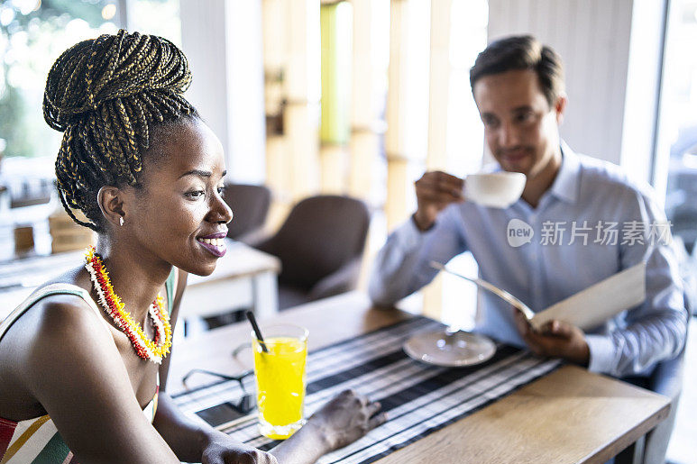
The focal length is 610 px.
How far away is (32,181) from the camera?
7.78 feet

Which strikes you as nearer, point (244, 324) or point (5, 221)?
point (244, 324)

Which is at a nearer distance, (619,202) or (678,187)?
(619,202)

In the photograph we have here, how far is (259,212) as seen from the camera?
300cm

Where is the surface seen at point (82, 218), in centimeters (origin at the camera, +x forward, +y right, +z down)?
(75, -33, -2)

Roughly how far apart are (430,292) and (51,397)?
231cm

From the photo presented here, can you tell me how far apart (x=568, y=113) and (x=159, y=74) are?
1.54 meters

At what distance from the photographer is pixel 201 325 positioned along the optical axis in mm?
3129

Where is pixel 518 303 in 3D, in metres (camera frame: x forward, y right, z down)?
(1.18, 0.33, 0.14)

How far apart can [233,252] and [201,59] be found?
206cm

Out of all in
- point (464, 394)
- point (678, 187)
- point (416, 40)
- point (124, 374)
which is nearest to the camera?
point (124, 374)

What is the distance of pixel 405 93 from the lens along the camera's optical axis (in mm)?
2904

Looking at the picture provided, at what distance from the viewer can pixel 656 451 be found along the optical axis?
1120mm

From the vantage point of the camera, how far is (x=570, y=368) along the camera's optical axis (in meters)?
1.14

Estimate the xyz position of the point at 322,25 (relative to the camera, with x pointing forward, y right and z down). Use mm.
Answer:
(3380, -145, -1146)

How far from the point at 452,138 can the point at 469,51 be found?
385mm

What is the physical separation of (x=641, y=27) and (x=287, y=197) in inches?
100

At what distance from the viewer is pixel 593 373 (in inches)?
44.2

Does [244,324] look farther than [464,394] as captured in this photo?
Yes

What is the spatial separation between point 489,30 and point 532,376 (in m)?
1.35

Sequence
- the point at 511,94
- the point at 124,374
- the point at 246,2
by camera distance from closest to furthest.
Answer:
the point at 124,374
the point at 511,94
the point at 246,2

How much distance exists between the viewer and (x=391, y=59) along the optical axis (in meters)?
2.90

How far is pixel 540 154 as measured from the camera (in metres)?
1.42
